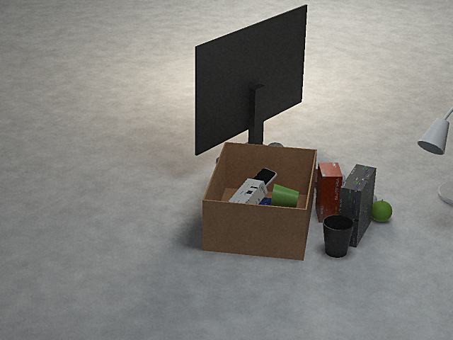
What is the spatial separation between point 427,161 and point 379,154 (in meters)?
0.175

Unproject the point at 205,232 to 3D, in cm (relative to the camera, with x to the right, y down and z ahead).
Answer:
(-6.1, 18.3, 261.0)

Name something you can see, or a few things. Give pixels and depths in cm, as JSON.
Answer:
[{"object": "box", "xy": [328, 190], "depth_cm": 274.1}]

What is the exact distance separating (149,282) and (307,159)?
0.716 meters

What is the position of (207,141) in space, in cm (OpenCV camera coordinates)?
(-6.4, -9.5, 294.3)

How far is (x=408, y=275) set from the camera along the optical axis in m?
2.535

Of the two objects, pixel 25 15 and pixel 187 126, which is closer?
pixel 187 126

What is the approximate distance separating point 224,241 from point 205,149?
1.448 feet

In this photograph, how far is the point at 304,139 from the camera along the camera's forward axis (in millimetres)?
3340

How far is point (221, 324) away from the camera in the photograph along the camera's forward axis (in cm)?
232.2

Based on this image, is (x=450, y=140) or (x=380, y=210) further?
(x=450, y=140)

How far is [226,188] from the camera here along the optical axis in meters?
2.980

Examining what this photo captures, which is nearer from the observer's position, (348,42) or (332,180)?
(332,180)

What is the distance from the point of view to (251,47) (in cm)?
298.4

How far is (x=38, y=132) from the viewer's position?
11.029ft

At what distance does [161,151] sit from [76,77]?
32.84 inches

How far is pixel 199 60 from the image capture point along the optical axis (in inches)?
109.66

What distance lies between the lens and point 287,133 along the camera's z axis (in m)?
3.388
